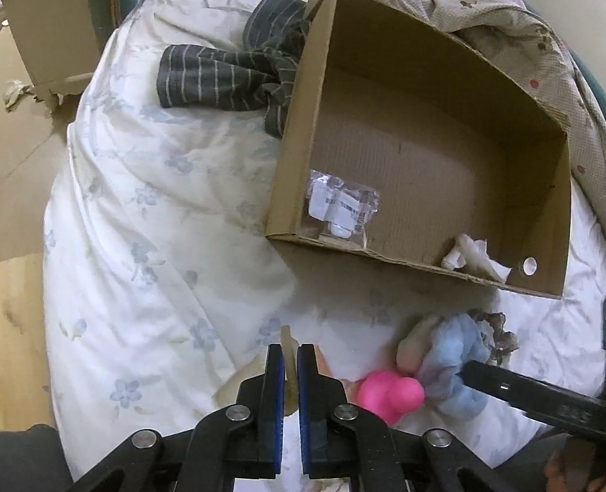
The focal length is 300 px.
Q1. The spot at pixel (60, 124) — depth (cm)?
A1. roughly 69 cm

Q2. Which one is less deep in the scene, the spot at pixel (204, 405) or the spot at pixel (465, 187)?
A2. the spot at pixel (204, 405)

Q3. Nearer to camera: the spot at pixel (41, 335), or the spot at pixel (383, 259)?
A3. the spot at pixel (383, 259)

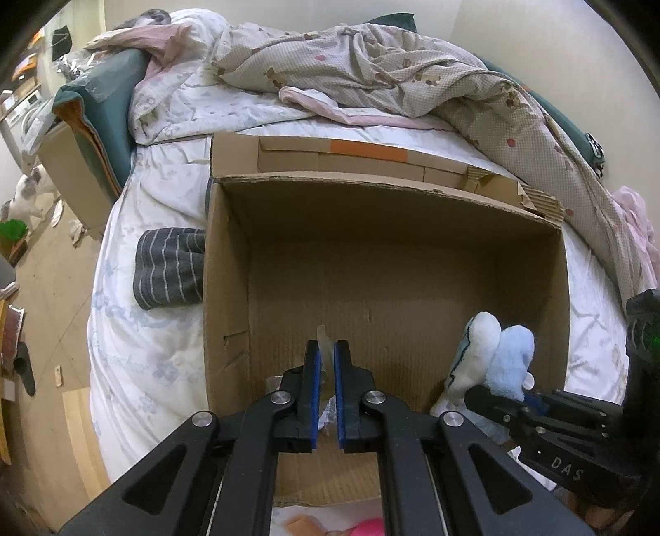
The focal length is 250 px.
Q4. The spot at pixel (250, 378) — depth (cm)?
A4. roughly 20 cm

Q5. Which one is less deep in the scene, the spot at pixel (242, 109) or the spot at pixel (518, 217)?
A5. the spot at pixel (518, 217)

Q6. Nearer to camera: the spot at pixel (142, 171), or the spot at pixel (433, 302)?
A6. the spot at pixel (433, 302)

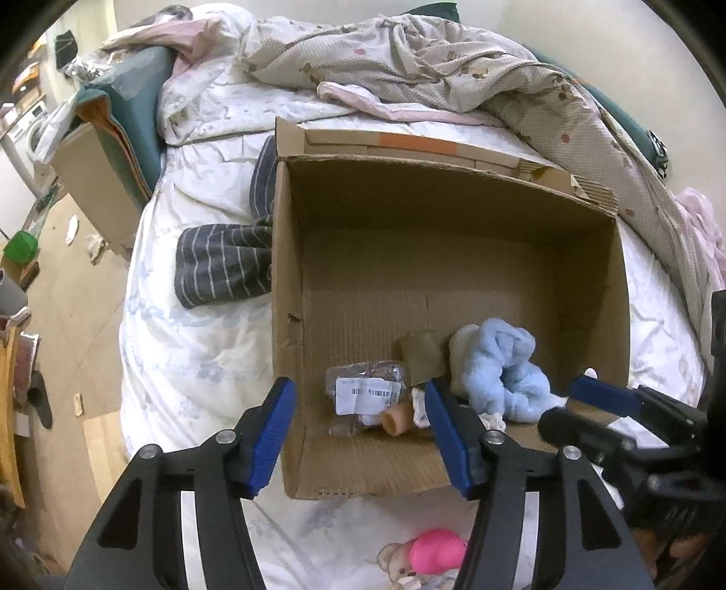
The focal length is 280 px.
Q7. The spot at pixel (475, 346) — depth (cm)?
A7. roughly 20 cm

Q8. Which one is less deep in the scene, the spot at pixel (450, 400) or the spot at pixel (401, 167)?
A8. the spot at pixel (450, 400)

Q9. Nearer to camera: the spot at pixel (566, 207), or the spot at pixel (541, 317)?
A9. the spot at pixel (566, 207)

